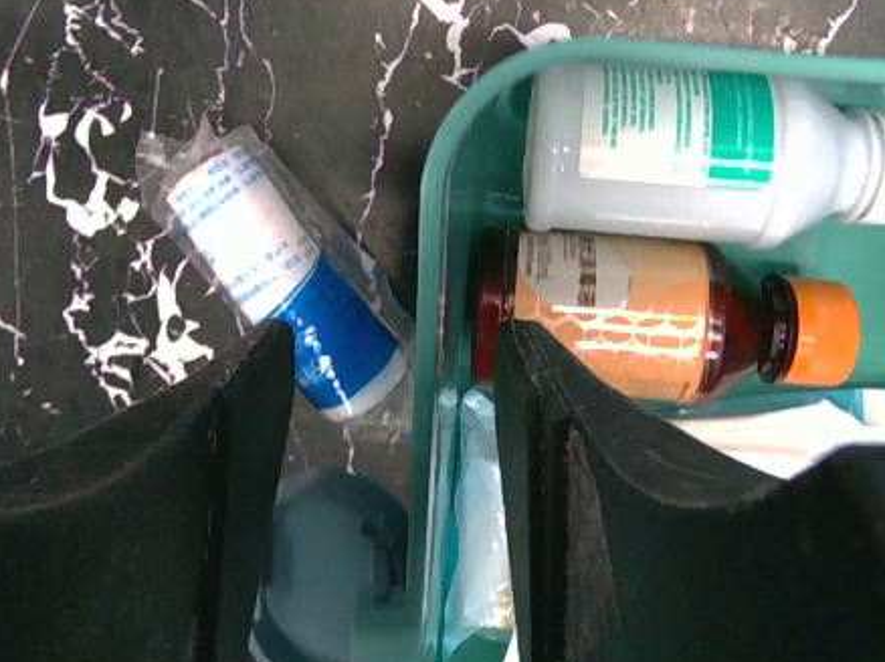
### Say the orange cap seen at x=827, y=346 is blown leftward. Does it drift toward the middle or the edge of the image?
the middle

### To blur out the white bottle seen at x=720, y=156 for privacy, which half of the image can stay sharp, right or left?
left

